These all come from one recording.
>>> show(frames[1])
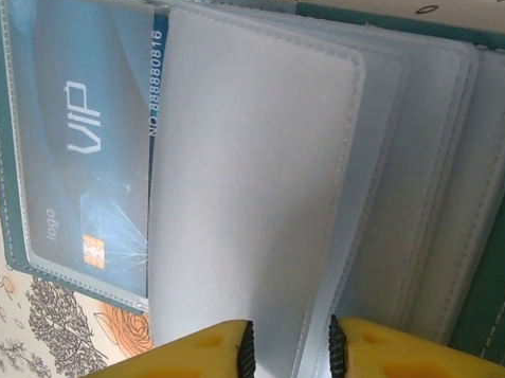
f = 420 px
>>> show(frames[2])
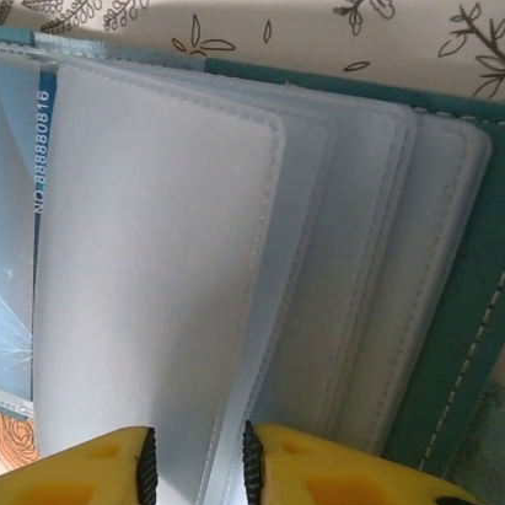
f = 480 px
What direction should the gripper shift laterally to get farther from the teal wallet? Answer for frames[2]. left
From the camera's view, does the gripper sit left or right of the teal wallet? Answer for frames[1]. left
